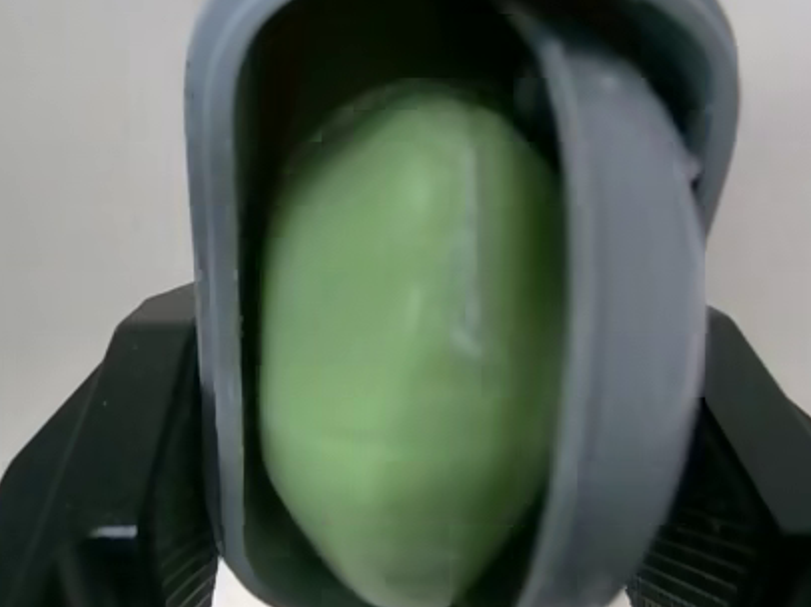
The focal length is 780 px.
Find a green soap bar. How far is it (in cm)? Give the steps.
Position in the image: (452, 408)
Edges: (262, 345), (559, 356)
Apparent size = √((559 - 262)² + (356 - 345)²) = 297 px
Actual size ≈ 2.2 cm
Depth = focal length × actual size / apparent size = 780 × 2.2 / 297 = 5.8 cm
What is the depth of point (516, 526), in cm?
6.2
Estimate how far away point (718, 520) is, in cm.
6.1
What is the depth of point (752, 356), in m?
0.070
